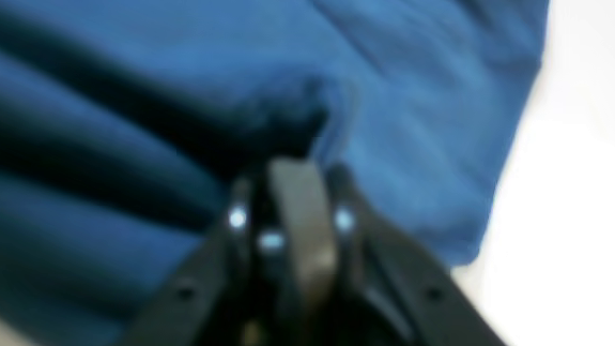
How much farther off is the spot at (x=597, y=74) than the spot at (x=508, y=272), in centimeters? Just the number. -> 6.5
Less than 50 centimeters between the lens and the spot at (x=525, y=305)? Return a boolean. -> True
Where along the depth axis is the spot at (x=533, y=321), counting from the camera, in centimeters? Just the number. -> 28.7
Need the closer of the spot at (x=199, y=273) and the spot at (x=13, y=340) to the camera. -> spot at (x=199, y=273)
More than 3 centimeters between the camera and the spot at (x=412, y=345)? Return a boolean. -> True
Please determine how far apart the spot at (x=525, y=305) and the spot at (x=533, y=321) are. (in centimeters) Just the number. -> 0.9
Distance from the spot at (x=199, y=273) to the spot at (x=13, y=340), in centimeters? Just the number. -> 16.5
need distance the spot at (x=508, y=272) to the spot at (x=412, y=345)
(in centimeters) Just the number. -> 23.7
